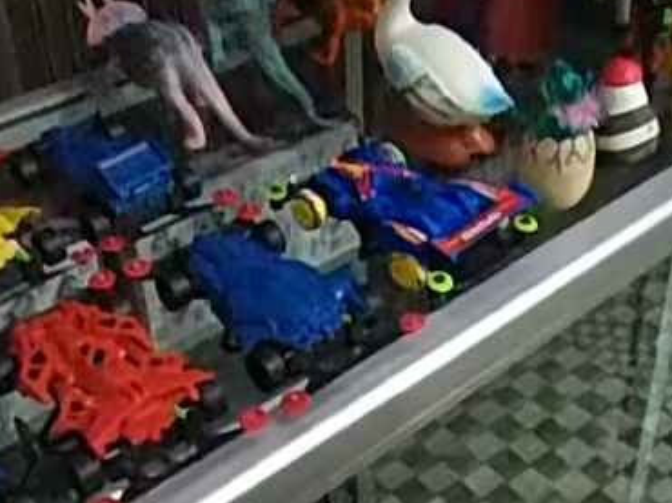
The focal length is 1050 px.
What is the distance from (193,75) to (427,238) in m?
0.219

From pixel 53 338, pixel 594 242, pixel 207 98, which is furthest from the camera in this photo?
pixel 207 98

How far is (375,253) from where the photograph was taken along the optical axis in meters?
0.573

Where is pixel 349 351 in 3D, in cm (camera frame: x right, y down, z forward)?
(0.7, 4.9, 51.8)

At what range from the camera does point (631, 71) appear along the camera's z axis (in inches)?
25.35

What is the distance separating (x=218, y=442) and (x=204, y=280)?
0.113m

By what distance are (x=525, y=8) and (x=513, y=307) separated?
26.0 centimetres

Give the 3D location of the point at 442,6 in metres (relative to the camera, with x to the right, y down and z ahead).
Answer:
(0.084, -0.194, 0.816)

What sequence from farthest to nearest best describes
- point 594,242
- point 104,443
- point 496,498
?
point 496,498
point 594,242
point 104,443

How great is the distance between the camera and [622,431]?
1872 millimetres

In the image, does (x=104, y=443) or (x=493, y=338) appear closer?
(x=104, y=443)

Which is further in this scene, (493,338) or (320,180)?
(320,180)

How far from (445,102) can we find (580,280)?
0.142m

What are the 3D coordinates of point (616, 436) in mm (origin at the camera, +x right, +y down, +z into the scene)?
(502, 331, 1868)

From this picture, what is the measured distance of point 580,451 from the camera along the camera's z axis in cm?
184.8

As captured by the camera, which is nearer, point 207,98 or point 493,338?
point 493,338

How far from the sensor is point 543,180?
59.8 cm

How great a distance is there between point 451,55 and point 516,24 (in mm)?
90

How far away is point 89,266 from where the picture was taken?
58.1 centimetres

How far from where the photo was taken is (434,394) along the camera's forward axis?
534mm

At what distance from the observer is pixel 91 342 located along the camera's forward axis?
0.503 metres

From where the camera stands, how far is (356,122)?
2.972ft

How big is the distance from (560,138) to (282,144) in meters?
0.358
